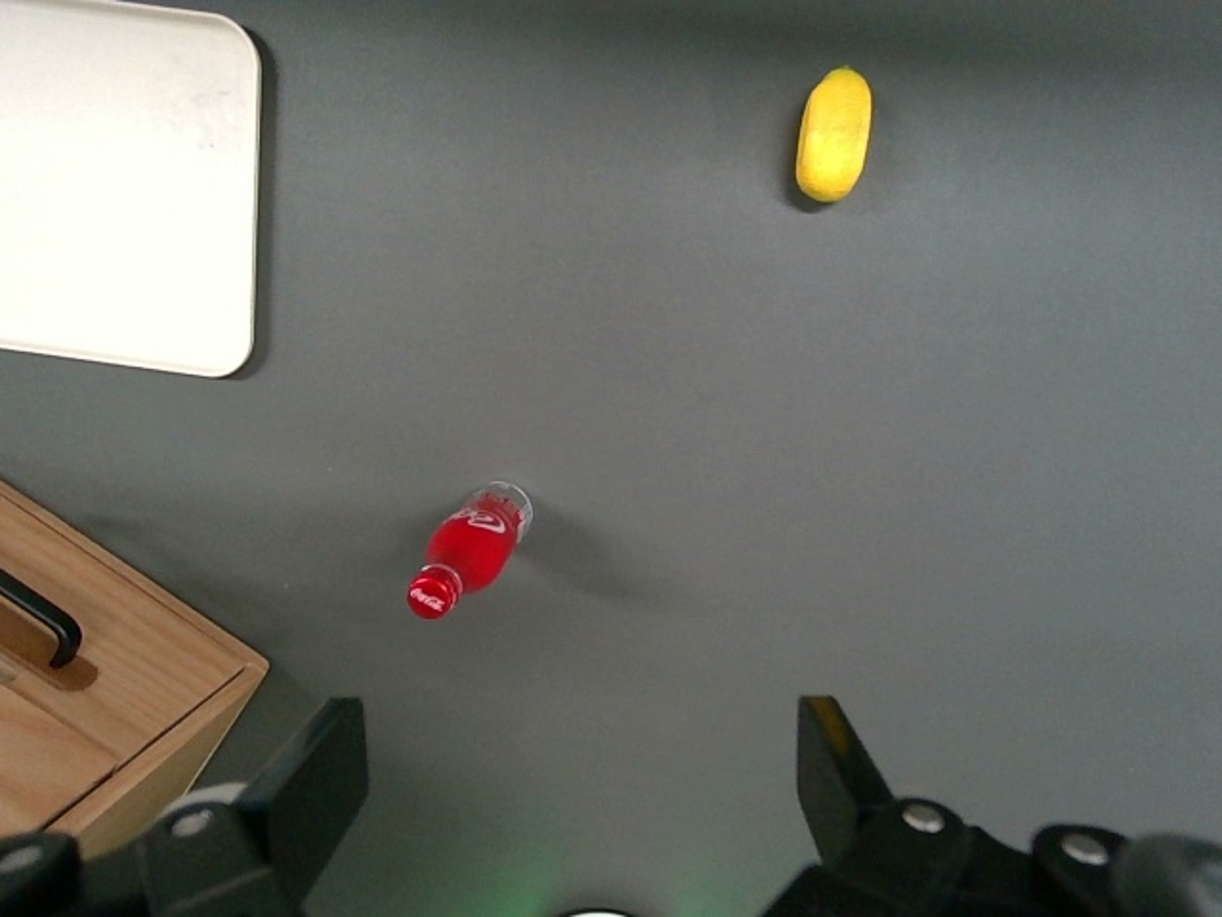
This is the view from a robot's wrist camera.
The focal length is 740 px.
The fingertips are 17.5 in off the table.
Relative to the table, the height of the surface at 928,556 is 0.0 in.
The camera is 23.1 in above the table.
